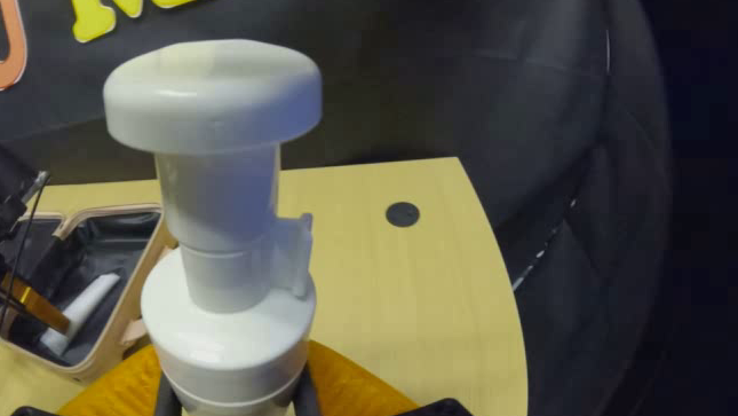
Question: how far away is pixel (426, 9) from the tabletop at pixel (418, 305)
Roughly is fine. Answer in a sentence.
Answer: Taking depth into account, the tabletop at pixel (418, 305) and pixel (426, 9) are 48 cm apart.

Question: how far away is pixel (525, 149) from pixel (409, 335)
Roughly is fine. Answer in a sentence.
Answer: Taking depth into account, pixel (409, 335) and pixel (525, 149) are 50 cm apart.

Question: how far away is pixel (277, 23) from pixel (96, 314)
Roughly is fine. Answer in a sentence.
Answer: Taking depth into account, pixel (96, 314) and pixel (277, 23) are 59 cm apart.

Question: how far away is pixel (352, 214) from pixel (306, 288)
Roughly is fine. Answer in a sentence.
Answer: Taking depth into account, pixel (306, 288) and pixel (352, 214) are 50 cm apart.

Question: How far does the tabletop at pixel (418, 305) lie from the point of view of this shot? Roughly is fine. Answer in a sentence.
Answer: The tabletop at pixel (418, 305) lies at roughly 46 cm from the camera.

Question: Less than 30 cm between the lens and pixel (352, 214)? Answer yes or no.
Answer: No

